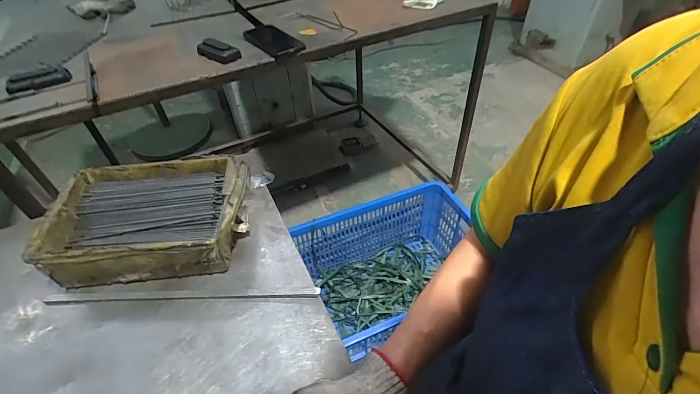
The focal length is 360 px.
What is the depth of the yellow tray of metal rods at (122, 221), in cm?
52.9
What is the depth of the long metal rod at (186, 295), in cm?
47.8
